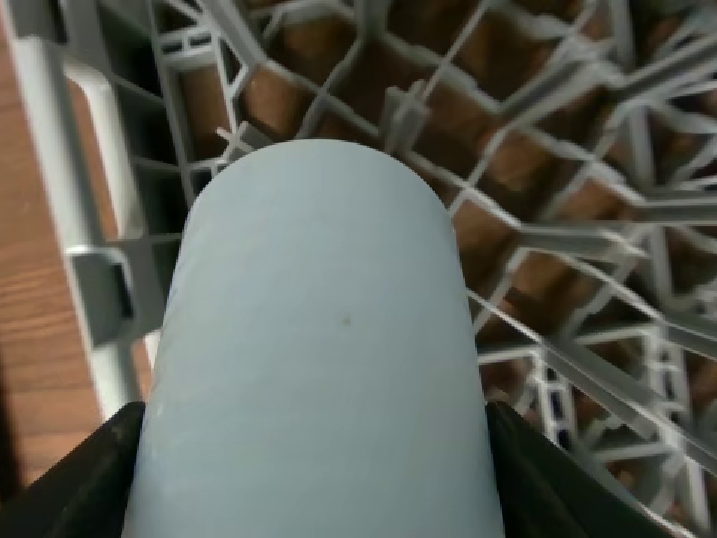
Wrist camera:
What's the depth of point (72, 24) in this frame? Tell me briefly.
Close to 15.5 cm.
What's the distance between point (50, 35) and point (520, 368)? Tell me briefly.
Around 22.6 cm, point to point.
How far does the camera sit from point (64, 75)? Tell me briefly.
The depth is 14.2 cm.
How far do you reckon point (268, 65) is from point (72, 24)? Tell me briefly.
approx 8.2 cm
